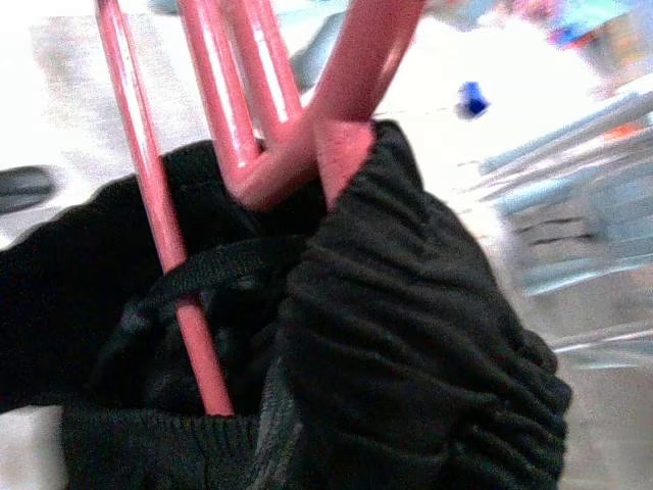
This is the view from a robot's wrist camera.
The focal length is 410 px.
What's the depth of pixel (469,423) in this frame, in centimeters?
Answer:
Its depth is about 6.0 cm.
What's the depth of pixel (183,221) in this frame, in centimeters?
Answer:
Depth: 13.1 cm.
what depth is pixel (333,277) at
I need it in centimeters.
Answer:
Its depth is about 6.3 cm.
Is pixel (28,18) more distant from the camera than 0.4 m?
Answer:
yes
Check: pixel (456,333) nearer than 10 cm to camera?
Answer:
yes
